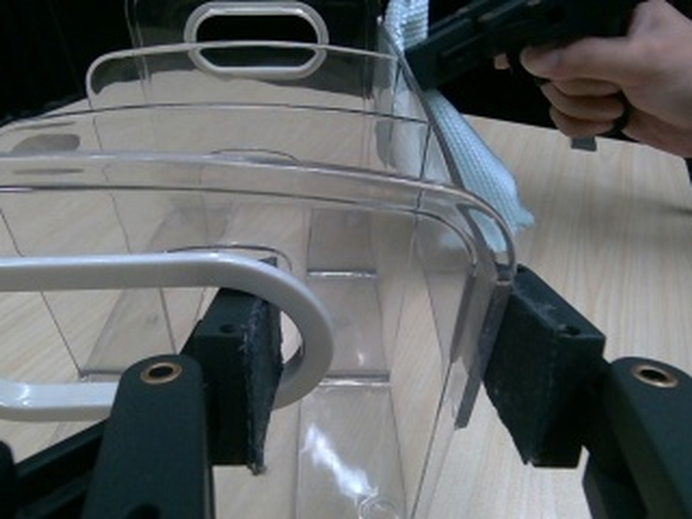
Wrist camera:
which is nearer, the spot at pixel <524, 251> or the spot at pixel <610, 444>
the spot at pixel <610, 444>
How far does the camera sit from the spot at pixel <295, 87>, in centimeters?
28.1 centimeters
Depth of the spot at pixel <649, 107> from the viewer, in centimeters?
26.0 centimeters
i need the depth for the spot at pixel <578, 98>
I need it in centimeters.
27.8 centimeters
